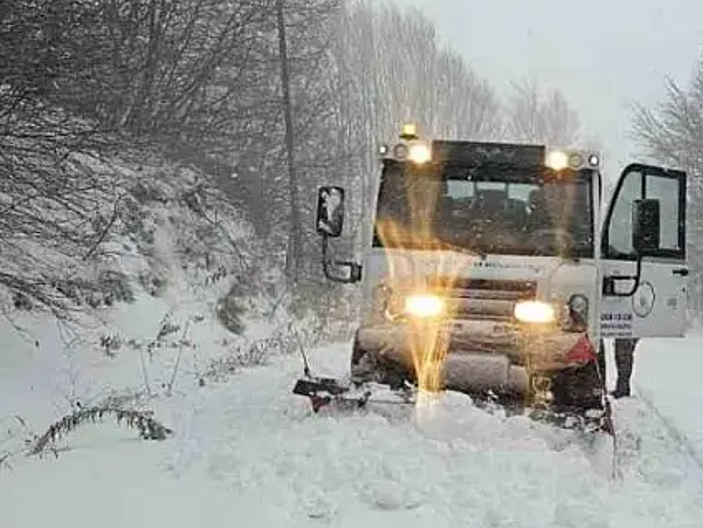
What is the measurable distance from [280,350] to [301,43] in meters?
16.3

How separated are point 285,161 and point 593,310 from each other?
24.0 meters

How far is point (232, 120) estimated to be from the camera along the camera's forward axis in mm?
23800

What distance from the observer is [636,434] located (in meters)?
8.23

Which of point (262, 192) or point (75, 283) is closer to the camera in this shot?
point (75, 283)

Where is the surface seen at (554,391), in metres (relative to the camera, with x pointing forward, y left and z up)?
(7.47, -1.58, -0.99)

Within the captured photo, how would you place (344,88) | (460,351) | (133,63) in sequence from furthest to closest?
1. (344,88)
2. (133,63)
3. (460,351)

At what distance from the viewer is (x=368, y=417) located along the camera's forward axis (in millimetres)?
7508

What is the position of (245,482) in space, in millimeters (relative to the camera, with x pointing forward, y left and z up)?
(5971, 601, -1296)

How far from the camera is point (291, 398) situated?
8927mm

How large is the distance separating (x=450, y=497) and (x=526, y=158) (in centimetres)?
385

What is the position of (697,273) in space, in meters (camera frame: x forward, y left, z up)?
(49.58, -18.20, -0.45)

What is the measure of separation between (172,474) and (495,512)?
79.4 inches

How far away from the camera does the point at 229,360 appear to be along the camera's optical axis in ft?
45.4

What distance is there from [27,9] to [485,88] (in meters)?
54.0

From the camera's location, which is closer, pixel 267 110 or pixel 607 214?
pixel 607 214

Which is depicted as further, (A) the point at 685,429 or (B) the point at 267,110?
(B) the point at 267,110

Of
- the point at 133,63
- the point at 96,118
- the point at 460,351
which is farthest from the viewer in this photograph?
the point at 133,63

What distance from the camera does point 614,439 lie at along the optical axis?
23.7 feet

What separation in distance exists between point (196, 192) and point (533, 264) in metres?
14.2

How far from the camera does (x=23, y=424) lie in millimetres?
8715

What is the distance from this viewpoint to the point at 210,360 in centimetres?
1455

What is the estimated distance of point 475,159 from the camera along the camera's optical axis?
8608mm
